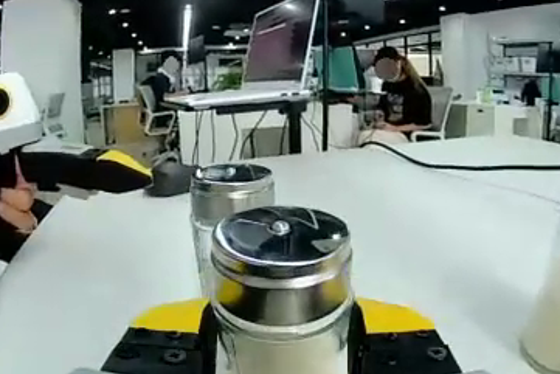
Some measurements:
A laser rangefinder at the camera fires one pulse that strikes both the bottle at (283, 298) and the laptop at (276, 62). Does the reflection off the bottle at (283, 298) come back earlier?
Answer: yes
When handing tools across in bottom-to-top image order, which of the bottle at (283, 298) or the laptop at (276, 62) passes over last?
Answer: the laptop
